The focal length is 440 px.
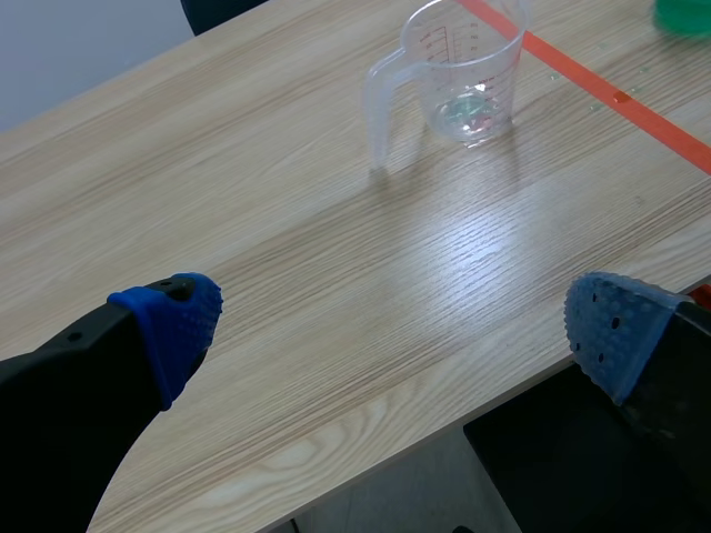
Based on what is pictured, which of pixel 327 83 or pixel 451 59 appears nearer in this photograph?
pixel 451 59

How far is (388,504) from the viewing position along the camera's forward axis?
943mm

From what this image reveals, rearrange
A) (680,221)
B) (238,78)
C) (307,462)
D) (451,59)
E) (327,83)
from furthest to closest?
1. (238,78)
2. (327,83)
3. (451,59)
4. (680,221)
5. (307,462)

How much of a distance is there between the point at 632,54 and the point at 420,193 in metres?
0.233

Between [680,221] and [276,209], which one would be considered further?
[276,209]

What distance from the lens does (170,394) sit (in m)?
0.093

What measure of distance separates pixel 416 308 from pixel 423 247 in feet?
0.169

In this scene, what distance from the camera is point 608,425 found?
1.398 feet

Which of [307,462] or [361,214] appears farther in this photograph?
[361,214]

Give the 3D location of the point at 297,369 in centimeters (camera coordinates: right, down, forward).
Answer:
(-4.3, 6.5, 30.3)

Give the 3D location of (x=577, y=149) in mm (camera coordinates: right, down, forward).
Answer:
(174, -101, 346)

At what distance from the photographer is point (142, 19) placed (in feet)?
2.640

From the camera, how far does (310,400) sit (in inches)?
11.41

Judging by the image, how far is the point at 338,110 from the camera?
43.7cm

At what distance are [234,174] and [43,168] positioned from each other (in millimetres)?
260

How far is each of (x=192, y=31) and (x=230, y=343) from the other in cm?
48.9

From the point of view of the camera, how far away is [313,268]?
0.344 metres

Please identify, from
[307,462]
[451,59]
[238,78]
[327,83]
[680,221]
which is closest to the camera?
[307,462]

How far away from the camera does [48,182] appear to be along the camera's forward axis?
0.485 metres

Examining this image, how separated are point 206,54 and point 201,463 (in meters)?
0.495

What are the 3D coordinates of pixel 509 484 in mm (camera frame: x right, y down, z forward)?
(155, 216, 445)

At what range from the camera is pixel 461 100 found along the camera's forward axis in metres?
0.332

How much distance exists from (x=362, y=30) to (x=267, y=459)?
46.4 centimetres
